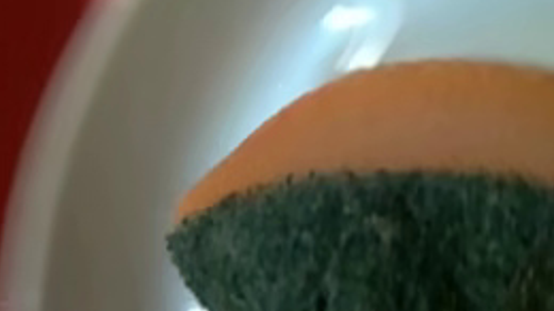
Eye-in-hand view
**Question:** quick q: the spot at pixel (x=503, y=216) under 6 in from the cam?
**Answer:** yes

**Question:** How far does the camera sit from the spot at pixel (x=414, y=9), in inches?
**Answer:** 3.6

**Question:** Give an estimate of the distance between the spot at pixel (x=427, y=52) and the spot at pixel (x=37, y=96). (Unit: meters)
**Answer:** 0.058

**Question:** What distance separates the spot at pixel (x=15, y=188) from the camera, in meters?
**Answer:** 0.114

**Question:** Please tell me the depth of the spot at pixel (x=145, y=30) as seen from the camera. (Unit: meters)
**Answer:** 0.108

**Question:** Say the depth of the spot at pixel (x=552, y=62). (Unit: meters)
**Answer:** 0.085

